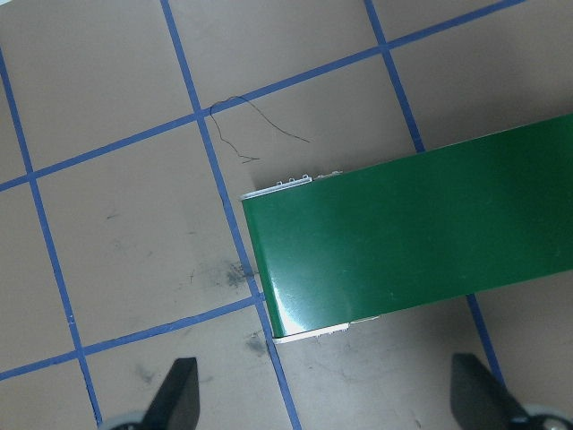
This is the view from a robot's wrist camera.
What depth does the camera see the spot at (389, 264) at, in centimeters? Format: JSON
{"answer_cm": 42.4}
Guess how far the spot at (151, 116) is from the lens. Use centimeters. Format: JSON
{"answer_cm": 53.0}
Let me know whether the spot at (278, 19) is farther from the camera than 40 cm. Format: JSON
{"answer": true}
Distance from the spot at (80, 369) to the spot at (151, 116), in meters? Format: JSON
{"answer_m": 0.338}
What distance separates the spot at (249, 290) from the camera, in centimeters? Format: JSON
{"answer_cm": 50.8}
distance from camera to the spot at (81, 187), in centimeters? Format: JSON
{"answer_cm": 53.7}
